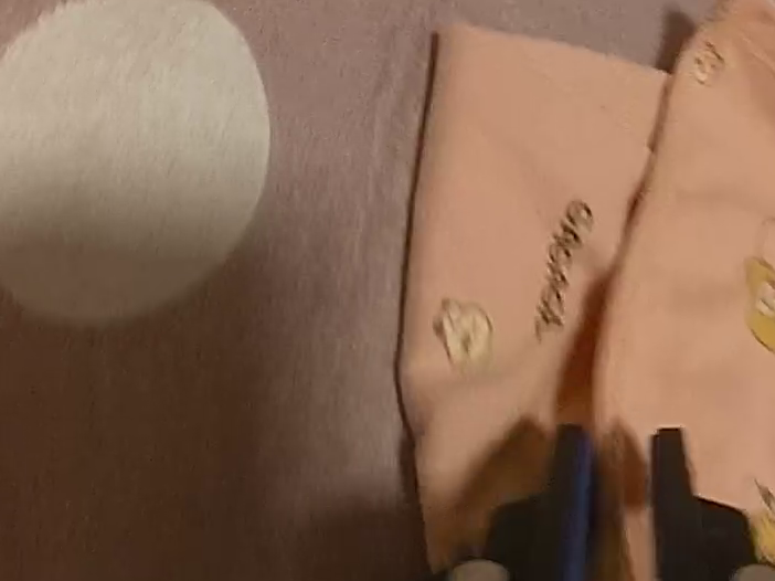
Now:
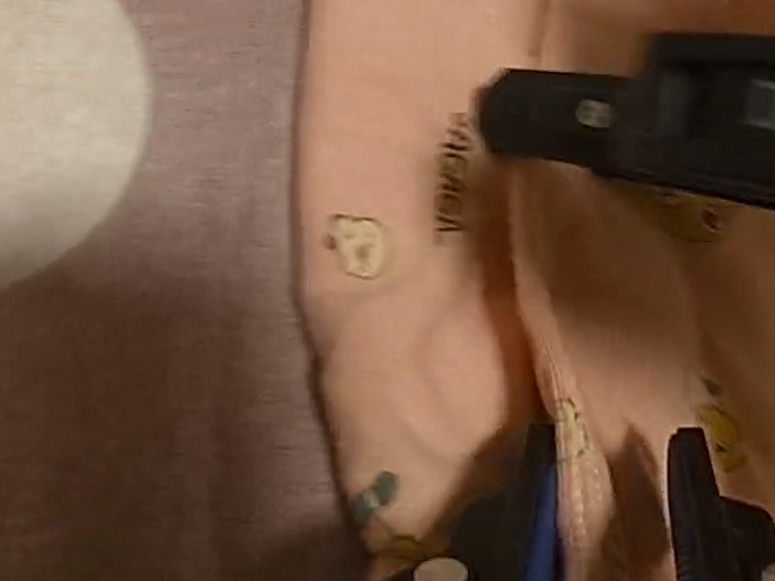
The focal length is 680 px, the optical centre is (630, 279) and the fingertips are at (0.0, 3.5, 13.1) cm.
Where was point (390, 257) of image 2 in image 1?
[491, 347]
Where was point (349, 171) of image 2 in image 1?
[461, 258]
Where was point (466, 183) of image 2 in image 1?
[570, 281]
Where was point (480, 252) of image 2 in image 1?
[575, 347]
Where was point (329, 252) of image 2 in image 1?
[434, 335]
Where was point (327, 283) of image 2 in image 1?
[428, 364]
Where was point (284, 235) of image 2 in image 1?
[392, 311]
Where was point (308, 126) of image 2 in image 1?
[426, 206]
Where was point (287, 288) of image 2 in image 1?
[390, 363]
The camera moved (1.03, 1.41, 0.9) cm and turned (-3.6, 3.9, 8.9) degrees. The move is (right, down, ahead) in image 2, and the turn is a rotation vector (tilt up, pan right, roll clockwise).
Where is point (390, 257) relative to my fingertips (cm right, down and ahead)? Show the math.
Same point in image 1: (491, 347)
Lens distortion: small
Without the rotation = (491, 347) rotated by (3.6, -3.9, -8.9) degrees = (452, 329)
Shift in y = 329 − 257 = 72 px
Pixels from centre = 329 − 279 = 50 px
Depth = (focal length × move down − pixels from centre × move ahead) ÷ shift = (680 × 1.41 − 50 × 0.9) ÷ 72 = (958.8 − 45) ÷ 72 = 913.8 ÷ 72 = 12.7 cm
Right of the camera ≈ -4.7 cm
Down from the camera ≈ -0.4 cm
From the fingertips = (right, down, depth) − fingertips = (-4.7, -0.4, 12.7) − (0.0, 3.5, 13.1) = (-4.7, -3.9, -0.4) cm
If I closed now, would that point be between the fingertips? no
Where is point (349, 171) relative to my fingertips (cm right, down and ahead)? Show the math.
Same point in image 1: (461, 258)
Lens distortion: too large to triangulate
Depth by eye ≈ 12.3 cm
Right of the camera ≈ -5.5 cm
Down from the camera ≈ -2.1 cm
From the fingertips = (right, down, depth) − fingertips = (-5.5, -2.1, 12.3) − (0.0, 3.5, 13.1) = (-5.5, -5.6, -0.8) cm
If I closed now, would that point be between the fingertips? no
